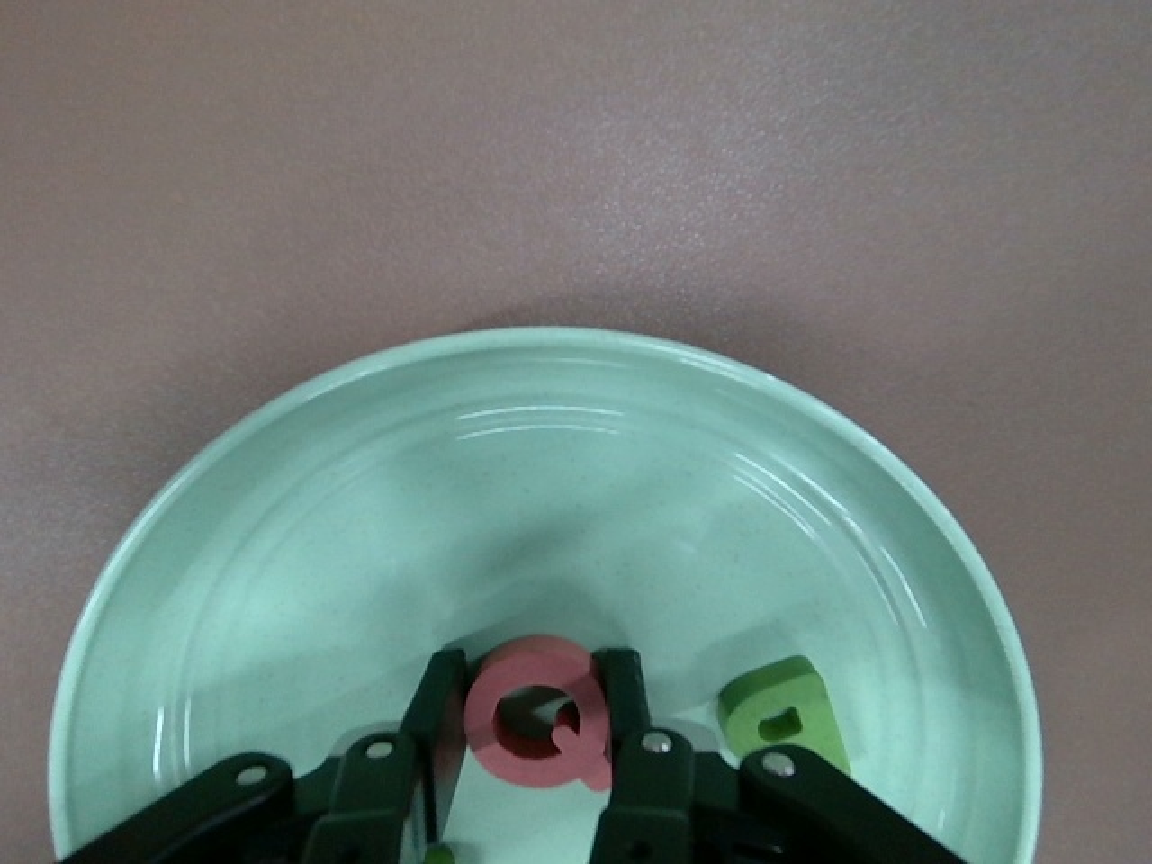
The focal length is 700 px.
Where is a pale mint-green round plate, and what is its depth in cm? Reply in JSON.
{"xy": [474, 490], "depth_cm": 14.9}
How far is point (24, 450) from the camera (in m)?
0.15
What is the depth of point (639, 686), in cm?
14.0
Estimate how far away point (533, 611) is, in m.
0.15
